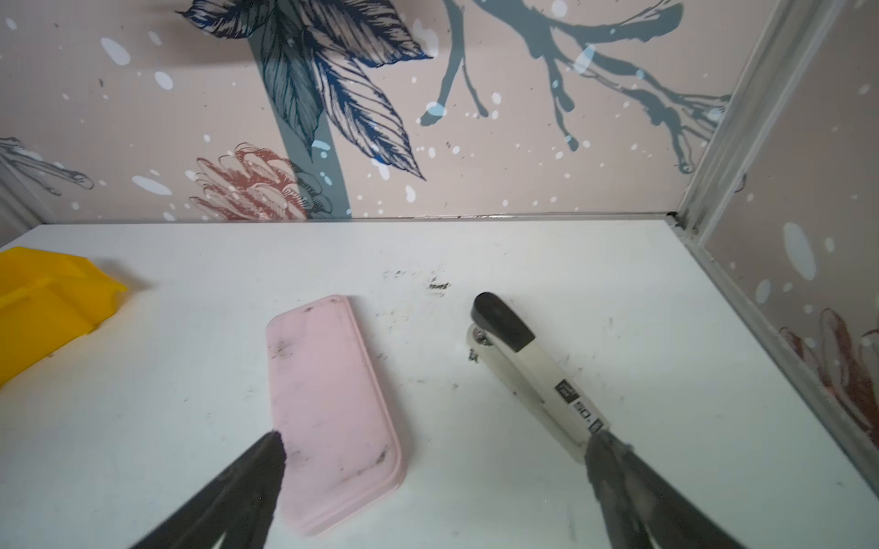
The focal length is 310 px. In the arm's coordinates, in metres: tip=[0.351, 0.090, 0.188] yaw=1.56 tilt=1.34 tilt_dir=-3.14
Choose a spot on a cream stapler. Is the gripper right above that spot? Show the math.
Cream stapler: pixel (528, 371)
Where the gripper would land: below the image
Offset right in the image ≈ 0.073 m
Offset up in the image ≈ 0.108 m
Image right, in the arm's axes = (cos(yaw), sin(yaw)) = (cos(1.56), sin(1.56)) = (0.011, 1.000)
Image up, in the arm's axes = (-sin(yaw), cos(yaw)) = (-1.000, 0.011)
Move = offset right · image right + offset up · image up = 0.073 · (0.011, 1.000) + 0.108 · (-1.000, 0.011) = (-0.107, 0.074) m
Goal = tip + move = (0.351, 0.090) + (-0.107, 0.074) = (0.244, 0.164) m
Length of the move = √((-0.107)² + 0.074²) = 0.130 m
Lined up (within 0.02 m)? 0.130 ≥ 0.02, so no
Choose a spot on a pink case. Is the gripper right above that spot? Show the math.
Pink case: pixel (333, 404)
Where the gripper would land: below the image
Offset right in the image ≈ -0.093 m
Offset up in the image ≈ 0.093 m
Image right, in the arm's axes = (cos(yaw), sin(yaw)) = (cos(1.56), sin(1.56)) = (0.011, 1.000)
Image up, in the arm's axes = (-sin(yaw), cos(yaw)) = (-1.000, 0.011)
Move = offset right · image right + offset up · image up = -0.093 · (0.011, 1.000) + 0.093 · (-1.000, 0.011) = (-0.094, -0.092) m
Goal = tip + move = (0.351, 0.090) + (-0.094, -0.092) = (0.257, -0.002) m
Length of the move = √((-0.094)² + (-0.092)²) = 0.132 m
Lined up (within 0.02 m)? 0.132 ≥ 0.02, so no
